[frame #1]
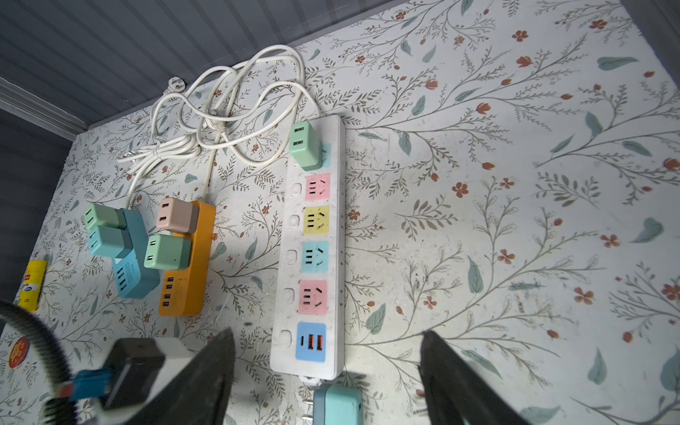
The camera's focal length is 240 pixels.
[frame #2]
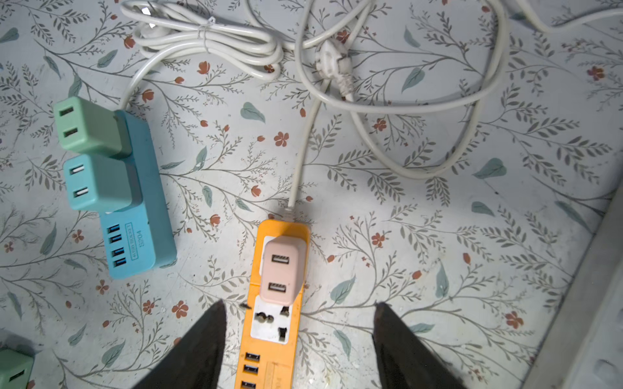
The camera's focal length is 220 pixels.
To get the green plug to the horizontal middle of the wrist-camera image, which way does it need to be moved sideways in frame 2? right
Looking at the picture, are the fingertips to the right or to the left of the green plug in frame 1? right
